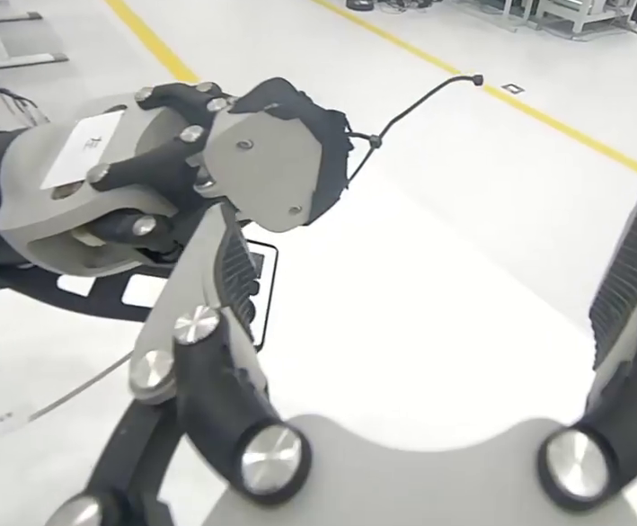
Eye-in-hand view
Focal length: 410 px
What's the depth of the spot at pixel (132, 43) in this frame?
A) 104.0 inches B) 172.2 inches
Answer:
A)
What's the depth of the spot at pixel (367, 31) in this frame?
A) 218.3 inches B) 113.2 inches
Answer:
B)
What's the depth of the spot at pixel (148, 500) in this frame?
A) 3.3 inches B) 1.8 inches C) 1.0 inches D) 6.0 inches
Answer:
A)
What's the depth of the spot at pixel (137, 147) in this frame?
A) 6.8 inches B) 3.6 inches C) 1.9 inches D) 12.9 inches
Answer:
A)
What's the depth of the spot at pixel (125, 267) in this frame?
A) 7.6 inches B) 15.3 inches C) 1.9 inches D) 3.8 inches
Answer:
A)
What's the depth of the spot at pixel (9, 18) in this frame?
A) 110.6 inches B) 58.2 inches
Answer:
A)
